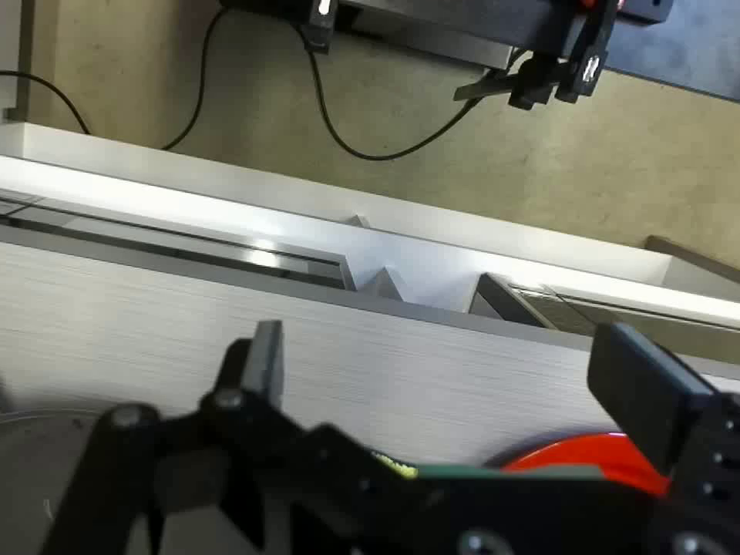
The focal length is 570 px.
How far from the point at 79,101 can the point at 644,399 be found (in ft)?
4.912

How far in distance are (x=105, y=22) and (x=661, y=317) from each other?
4.272 feet

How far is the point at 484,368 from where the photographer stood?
17.61 inches

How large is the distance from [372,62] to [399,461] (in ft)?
3.541

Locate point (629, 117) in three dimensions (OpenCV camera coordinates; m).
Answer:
(0.619, -0.384, 1.412)

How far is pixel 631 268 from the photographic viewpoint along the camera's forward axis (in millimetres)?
1271

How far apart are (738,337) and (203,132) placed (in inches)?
45.06

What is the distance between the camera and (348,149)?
4.521 ft

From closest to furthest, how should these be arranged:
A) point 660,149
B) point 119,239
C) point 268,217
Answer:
point 119,239, point 268,217, point 660,149

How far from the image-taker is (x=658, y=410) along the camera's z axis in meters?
0.135

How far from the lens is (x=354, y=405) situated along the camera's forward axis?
0.445 meters

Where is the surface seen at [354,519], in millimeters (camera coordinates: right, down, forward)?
(-2, 35, 81)

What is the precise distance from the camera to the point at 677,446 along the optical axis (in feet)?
0.420

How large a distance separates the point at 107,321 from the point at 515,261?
1.963ft

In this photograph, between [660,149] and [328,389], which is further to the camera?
[660,149]

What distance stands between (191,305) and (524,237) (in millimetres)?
947

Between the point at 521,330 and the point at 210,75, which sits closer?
the point at 521,330

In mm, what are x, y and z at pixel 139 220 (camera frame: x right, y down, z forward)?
(-317, -79, 757)

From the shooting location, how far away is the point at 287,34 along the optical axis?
1292mm

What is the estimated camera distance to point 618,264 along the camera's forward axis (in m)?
1.266

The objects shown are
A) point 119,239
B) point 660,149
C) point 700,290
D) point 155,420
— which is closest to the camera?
point 155,420

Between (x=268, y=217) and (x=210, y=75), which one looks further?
(x=210, y=75)

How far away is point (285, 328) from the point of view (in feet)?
1.386
